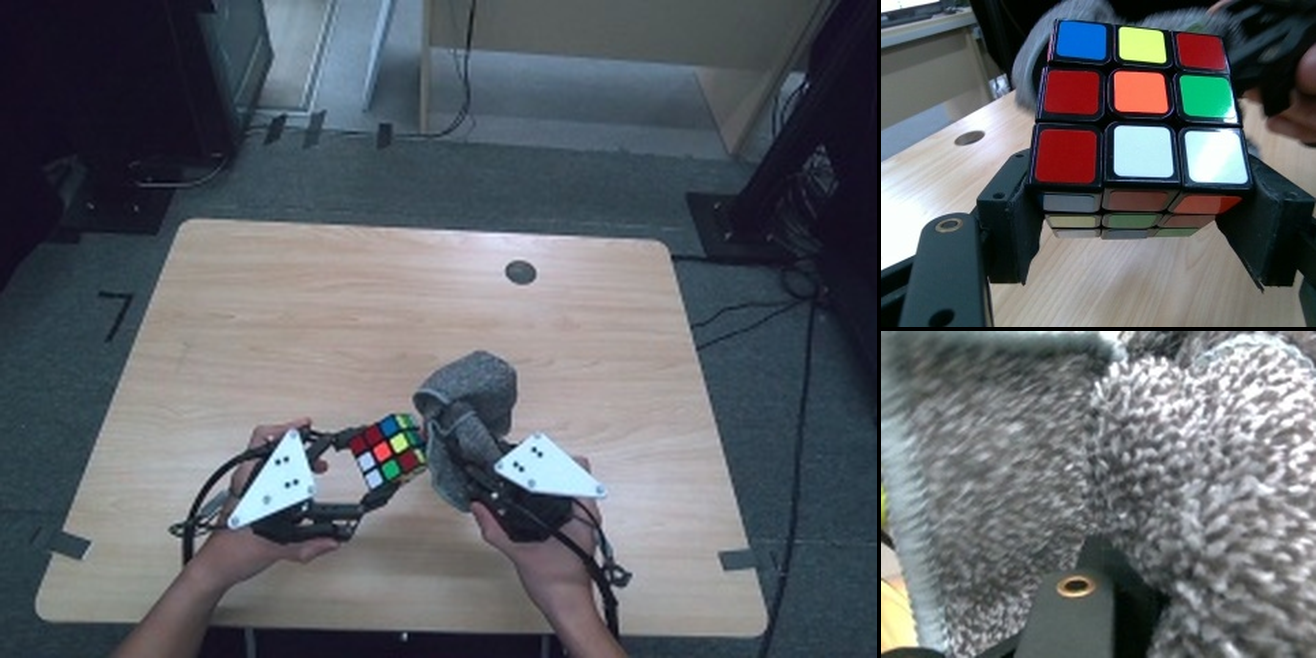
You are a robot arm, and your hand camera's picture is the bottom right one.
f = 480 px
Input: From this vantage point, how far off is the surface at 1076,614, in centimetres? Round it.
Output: approx. 7 cm
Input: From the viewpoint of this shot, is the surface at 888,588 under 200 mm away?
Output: nope
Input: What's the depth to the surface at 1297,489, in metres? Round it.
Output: approx. 0.06 m
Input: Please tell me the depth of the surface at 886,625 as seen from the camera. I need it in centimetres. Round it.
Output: approx. 26 cm
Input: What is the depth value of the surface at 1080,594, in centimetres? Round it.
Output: approx. 7 cm
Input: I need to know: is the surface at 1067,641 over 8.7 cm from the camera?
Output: nope
